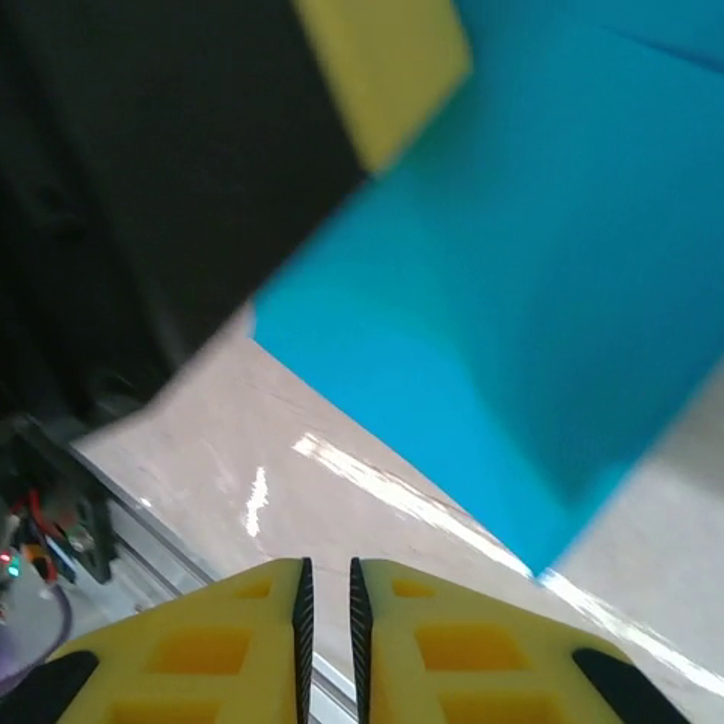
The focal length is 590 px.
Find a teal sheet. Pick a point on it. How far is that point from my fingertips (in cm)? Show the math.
Where the fingertips would meet: pixel (331, 587), depth ≈ 9.3 cm
Teal sheet: pixel (515, 308), depth ≈ 11.1 cm
Ahead = object depth − fingertip depth = 11.1 − 9.3 = 1.8 cm
Right of the fingertips ≈ 3.5 cm
Down from the fingertips ≈ -4.6 cm
Straight-line distance = √(ahead² + right² + down²) = √(1.8² + 3.5² + (-4.6)²) = 6.1 cm
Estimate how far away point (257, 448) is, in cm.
18.7
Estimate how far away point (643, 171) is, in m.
0.089
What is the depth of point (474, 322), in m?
0.118
